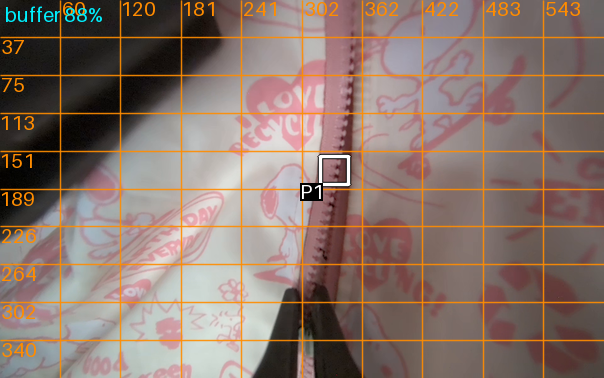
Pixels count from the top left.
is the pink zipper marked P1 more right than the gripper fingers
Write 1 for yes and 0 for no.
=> 1
